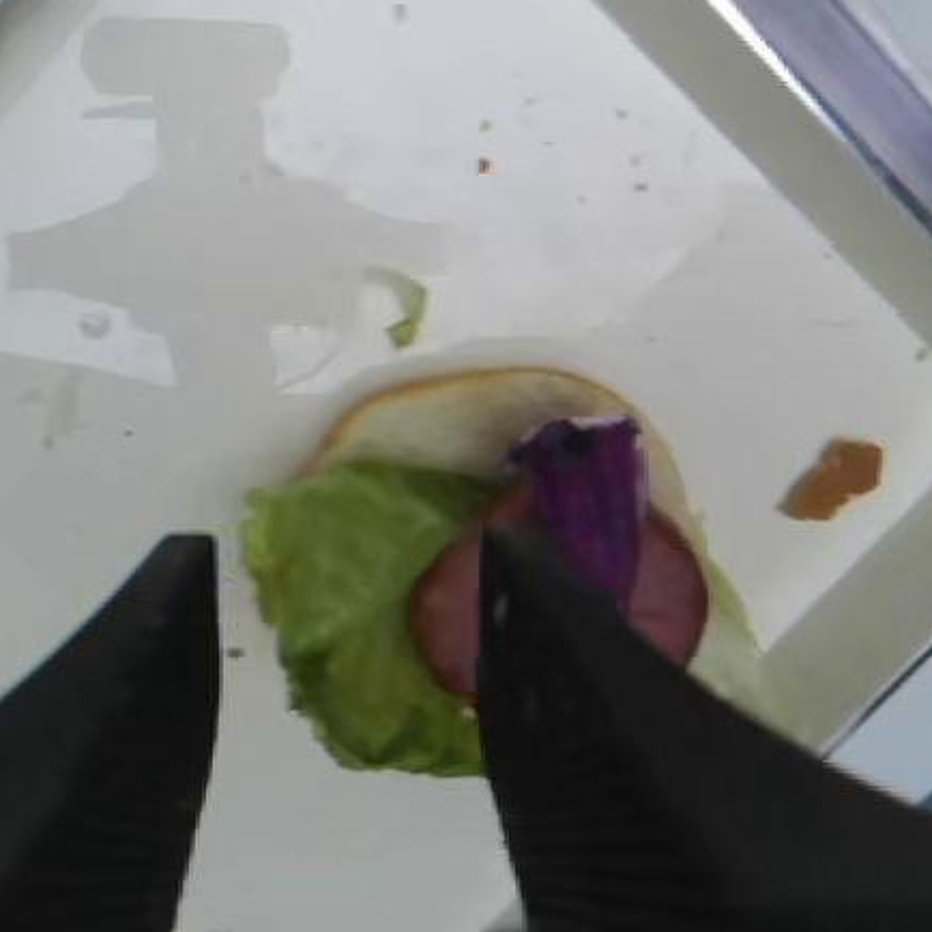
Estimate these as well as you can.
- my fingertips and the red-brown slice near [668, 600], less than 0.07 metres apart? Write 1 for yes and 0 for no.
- 0
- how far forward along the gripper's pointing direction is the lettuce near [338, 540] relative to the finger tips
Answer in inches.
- 2.8 inches forward.
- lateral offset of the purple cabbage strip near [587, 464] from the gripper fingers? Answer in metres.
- Something like 0.045 metres to the right.
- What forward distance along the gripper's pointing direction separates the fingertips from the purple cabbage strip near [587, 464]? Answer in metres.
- 0.072 metres.
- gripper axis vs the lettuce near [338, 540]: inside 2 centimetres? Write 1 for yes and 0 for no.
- 0
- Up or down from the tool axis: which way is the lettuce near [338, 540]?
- To aim directly at the lettuce near [338, 540], the end effector must shift, in its own frame, down.
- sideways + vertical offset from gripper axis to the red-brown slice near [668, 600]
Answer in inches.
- Shift 2.6 inches to the right and 2.1 inches down.
